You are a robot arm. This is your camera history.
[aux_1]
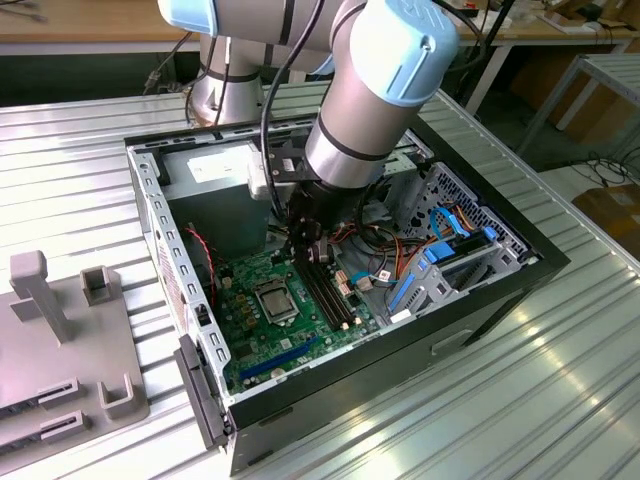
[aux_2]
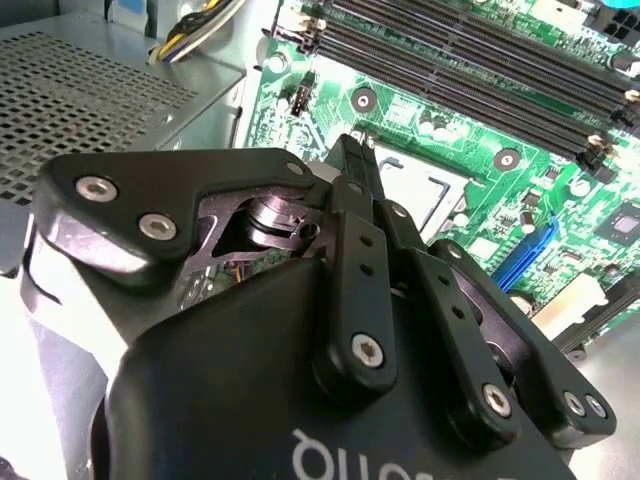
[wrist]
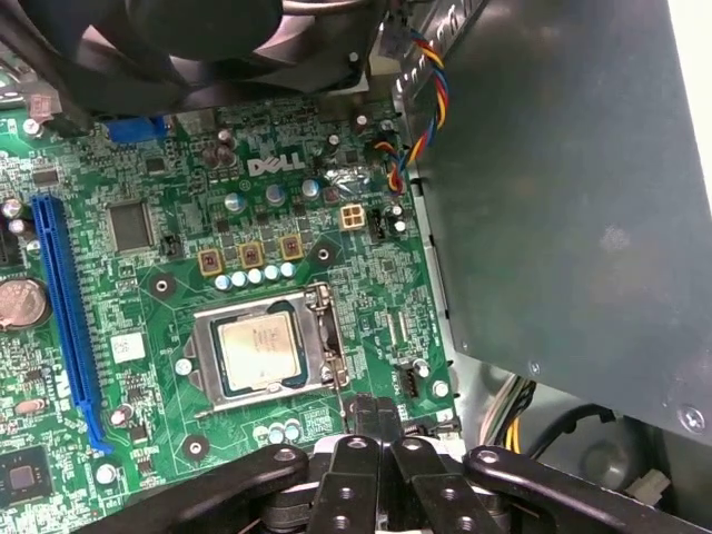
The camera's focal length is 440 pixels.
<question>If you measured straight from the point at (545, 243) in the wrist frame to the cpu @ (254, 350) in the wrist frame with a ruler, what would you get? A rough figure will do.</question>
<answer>It's about 13 cm.</answer>
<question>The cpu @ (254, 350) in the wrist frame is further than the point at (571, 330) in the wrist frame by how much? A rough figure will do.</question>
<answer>Roughly 7 cm farther from the camera.</answer>
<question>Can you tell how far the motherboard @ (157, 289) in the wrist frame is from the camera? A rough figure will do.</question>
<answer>20 cm or so.</answer>
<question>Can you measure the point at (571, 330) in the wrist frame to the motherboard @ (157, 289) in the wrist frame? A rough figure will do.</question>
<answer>The distance is about 17 cm.</answer>
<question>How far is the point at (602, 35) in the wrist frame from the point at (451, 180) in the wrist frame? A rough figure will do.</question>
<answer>Roughly 10 cm.</answer>
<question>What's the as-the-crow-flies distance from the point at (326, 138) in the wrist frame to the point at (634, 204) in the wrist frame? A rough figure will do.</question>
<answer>Roughly 15 cm.</answer>
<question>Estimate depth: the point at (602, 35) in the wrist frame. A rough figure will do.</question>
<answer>Its depth is about 10 cm.</answer>
